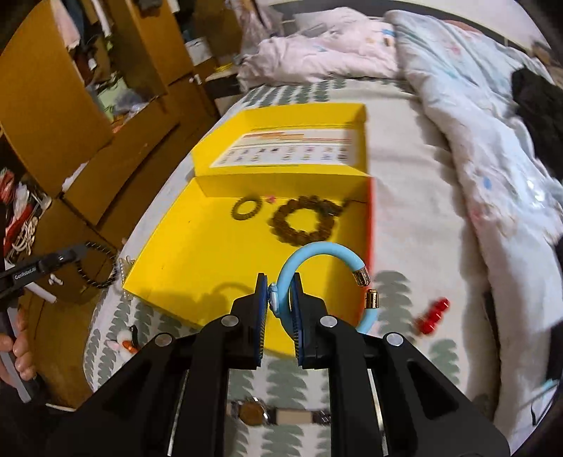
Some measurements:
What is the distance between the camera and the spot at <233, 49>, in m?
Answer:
1.296 m.
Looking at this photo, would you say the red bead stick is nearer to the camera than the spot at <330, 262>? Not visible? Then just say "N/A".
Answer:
Yep.
